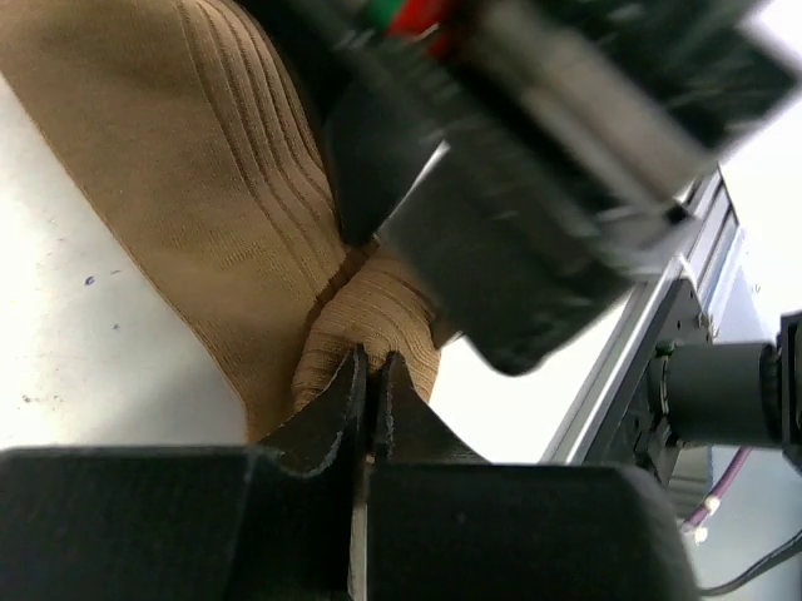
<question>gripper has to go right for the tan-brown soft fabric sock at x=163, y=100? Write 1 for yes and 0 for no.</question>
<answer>0</answer>
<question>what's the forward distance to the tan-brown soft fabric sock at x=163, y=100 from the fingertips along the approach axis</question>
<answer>4.6 cm</answer>
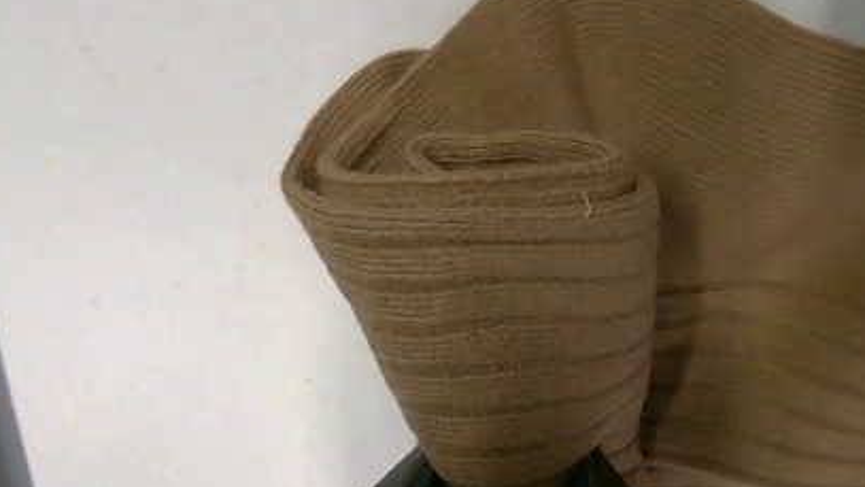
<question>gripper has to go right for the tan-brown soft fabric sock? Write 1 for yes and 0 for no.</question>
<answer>1</answer>
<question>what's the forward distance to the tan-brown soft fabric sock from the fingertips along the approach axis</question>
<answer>3.4 cm</answer>
